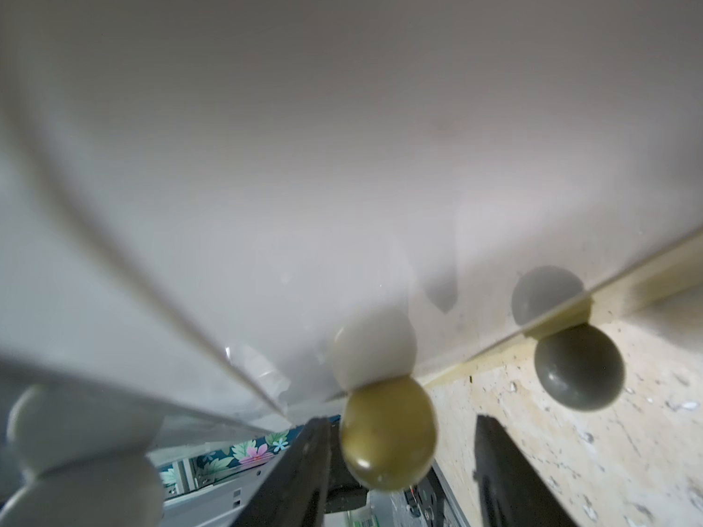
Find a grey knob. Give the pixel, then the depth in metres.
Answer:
(579, 369), 0.095 metres

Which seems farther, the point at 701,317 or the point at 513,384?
the point at 513,384

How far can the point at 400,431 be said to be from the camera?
84mm

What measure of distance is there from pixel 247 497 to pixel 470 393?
307 mm

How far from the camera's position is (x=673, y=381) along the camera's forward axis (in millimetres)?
102

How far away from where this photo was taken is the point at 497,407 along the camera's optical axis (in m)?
0.21

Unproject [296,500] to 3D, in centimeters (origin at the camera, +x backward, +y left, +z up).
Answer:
(-7.1, 1.1, -4.7)

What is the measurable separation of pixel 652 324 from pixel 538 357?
0.05 metres

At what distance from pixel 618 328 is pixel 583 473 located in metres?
0.08

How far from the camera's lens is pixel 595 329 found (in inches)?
3.82

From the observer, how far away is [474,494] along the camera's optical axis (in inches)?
10.55

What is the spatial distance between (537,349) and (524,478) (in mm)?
53

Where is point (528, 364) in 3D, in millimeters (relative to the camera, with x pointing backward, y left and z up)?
(-177, -107, -56)

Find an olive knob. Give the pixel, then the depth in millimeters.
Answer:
(388, 432), 85 millimeters

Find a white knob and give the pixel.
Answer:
(80, 469)

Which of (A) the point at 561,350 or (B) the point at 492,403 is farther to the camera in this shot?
(B) the point at 492,403

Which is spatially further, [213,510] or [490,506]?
[213,510]

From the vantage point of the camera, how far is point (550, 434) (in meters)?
0.17

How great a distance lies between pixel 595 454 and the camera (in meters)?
0.14

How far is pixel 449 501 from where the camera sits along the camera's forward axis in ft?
1.07
